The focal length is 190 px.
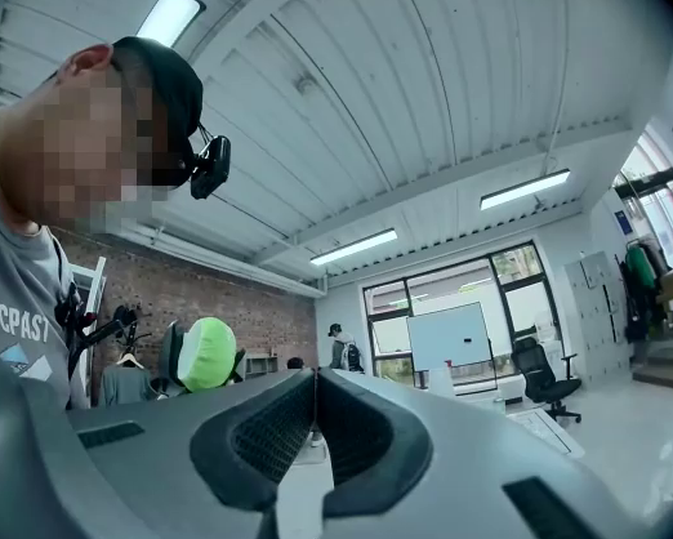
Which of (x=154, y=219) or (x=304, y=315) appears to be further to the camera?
(x=304, y=315)

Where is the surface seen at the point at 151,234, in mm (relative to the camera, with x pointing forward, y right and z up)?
(1561, -1973, 407)

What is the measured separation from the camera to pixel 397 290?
3.983m

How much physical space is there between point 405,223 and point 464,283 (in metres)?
1.793

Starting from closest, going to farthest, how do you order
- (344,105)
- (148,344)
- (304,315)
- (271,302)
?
(344,105) → (148,344) → (271,302) → (304,315)

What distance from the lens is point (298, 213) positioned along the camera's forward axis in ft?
7.430

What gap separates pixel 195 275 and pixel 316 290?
2.307 m

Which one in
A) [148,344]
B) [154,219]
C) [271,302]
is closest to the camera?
[148,344]

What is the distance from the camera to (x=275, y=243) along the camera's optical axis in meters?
2.807

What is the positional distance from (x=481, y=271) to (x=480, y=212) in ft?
4.110

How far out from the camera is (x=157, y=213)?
1.738 m

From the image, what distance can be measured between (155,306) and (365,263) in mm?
3528

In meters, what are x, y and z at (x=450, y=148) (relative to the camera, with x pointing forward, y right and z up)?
(1.591, 1.099, 1.135)

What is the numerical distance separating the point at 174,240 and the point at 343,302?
334.0 cm

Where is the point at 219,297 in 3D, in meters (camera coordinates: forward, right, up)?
(2.500, -1.671, -0.396)

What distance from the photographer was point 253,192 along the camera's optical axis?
1839 mm

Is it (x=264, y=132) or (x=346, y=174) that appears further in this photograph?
(x=346, y=174)

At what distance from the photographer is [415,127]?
1.392 metres

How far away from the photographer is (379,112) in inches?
49.79

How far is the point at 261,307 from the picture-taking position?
3.128 metres

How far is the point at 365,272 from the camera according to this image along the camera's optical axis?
4.024 m

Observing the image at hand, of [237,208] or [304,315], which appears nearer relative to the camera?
[237,208]

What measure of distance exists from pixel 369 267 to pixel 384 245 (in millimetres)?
815
